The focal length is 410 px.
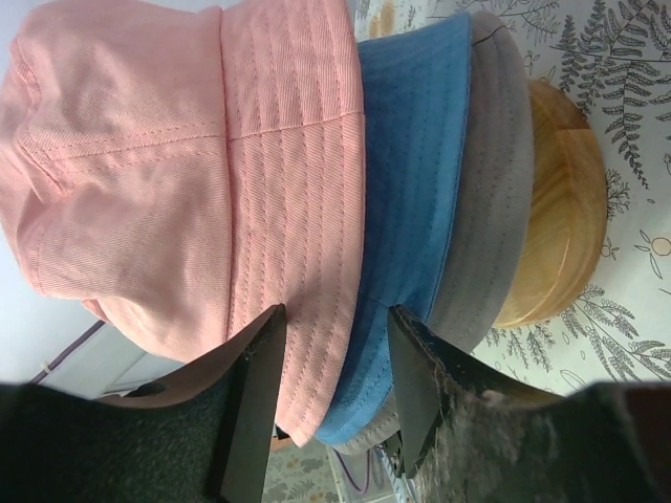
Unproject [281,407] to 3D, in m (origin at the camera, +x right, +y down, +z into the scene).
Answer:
(-0.024, 0.063, 0.171)

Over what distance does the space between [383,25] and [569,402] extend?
47.2 centimetres

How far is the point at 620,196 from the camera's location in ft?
0.62

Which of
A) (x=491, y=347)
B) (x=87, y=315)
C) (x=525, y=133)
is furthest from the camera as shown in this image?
(x=87, y=315)

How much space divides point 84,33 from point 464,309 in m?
0.17

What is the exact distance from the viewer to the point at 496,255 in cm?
14.9

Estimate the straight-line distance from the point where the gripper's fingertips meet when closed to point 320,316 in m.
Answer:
0.007

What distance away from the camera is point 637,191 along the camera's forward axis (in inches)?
7.11

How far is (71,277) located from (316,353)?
0.10 m

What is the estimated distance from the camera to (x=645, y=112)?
0.571 feet

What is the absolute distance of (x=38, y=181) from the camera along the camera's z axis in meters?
0.16

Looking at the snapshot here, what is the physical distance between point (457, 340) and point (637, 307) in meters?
0.09

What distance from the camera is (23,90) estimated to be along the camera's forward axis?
0.15 metres

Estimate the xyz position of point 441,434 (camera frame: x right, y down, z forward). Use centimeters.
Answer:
(1.8, 3.1, 7.1)

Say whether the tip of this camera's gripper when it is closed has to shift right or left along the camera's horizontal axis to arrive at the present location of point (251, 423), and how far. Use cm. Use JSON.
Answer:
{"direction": "left", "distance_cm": 1.8}

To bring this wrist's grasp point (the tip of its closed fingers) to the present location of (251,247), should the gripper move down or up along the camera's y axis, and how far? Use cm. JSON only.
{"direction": "up", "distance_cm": 2.2}

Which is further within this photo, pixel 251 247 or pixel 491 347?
pixel 491 347

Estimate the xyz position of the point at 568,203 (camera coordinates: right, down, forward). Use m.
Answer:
(0.110, -0.025, 0.195)

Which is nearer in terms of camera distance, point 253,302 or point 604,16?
point 253,302

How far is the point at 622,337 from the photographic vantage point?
196 millimetres

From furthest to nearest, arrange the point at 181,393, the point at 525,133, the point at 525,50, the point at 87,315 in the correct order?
the point at 87,315 > the point at 525,50 > the point at 525,133 > the point at 181,393

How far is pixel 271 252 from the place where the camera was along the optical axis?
5.82 inches

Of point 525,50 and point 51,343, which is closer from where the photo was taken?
point 525,50

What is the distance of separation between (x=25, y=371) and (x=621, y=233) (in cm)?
96.2

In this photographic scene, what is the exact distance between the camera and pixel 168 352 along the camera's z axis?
0.18m

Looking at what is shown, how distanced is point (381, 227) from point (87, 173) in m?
0.11

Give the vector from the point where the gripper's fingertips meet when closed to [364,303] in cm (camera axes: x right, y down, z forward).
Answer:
(1.0, -0.1, 0.4)
